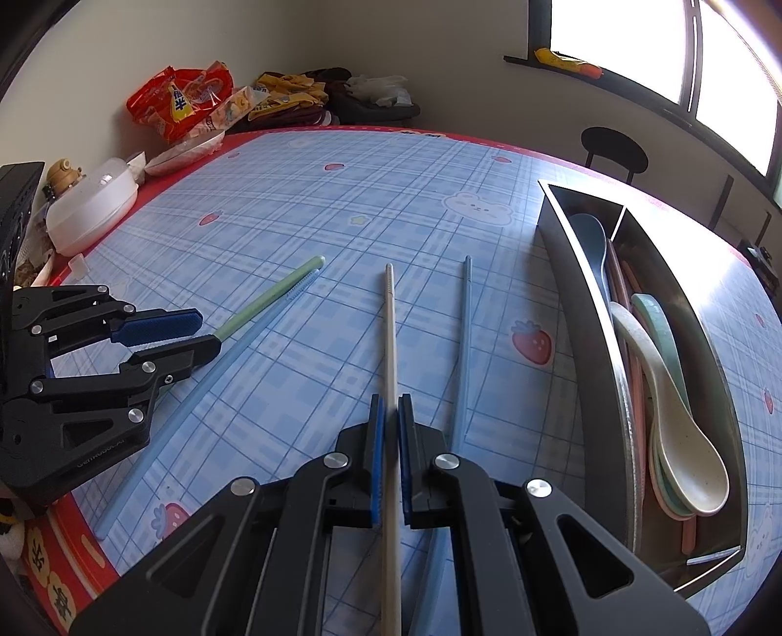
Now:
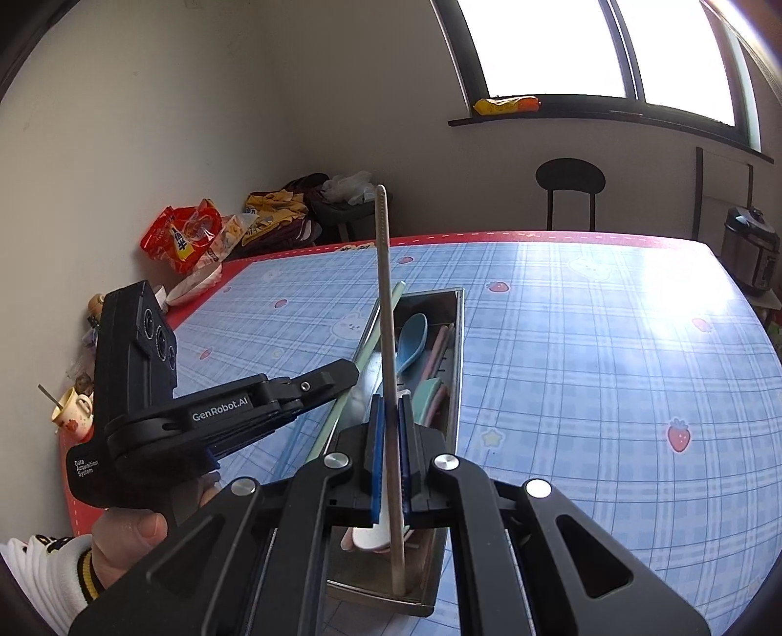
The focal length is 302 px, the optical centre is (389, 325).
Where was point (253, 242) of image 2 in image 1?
[263, 118]
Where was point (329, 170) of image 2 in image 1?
[354, 68]
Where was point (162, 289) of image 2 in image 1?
[140, 156]
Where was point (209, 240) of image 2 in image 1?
[212, 106]
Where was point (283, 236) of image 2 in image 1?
[300, 118]
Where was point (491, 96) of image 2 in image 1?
[552, 49]
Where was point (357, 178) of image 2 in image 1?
[390, 81]
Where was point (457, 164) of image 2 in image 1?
[500, 98]
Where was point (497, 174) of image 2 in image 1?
[538, 121]
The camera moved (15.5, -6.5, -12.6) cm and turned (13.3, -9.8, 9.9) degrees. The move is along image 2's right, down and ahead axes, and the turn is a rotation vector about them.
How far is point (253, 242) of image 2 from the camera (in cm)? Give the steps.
Same point in image 1: (263, 118)
Lens distortion: too large to triangulate
Depth by eye ~ 91.3 cm
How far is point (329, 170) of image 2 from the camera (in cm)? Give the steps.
Same point in image 1: (354, 68)
Lens distortion: too large to triangulate
Depth by eye ~ 128.3 cm
